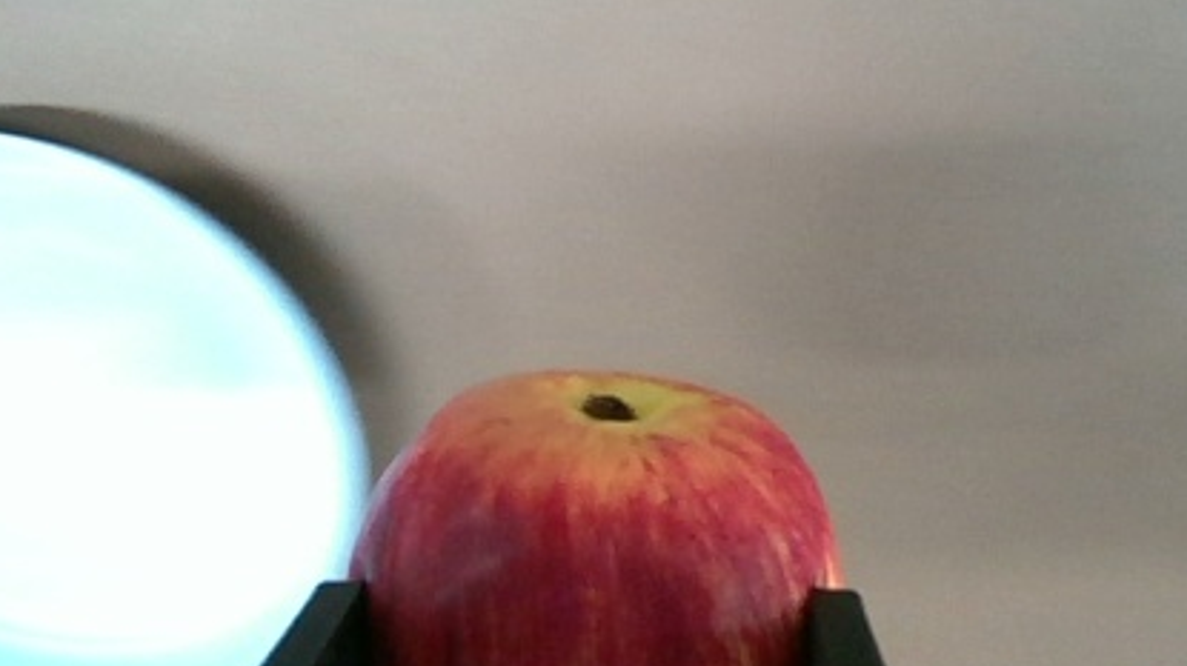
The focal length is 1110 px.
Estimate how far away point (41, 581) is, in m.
0.35
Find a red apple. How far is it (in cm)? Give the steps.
Position in the image: (590, 621)
Edges: (376, 634), (802, 634)
Size in the image = 802 - 376 = 426 px
Physical size ≈ 5.3 cm
Depth = focal length × physical size / size in the image = 1110 × 5.3 / 426 = 13.8 cm
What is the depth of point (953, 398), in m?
0.34
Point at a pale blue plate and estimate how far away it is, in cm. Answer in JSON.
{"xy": [21, 421], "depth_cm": 33.5}
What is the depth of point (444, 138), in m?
0.31
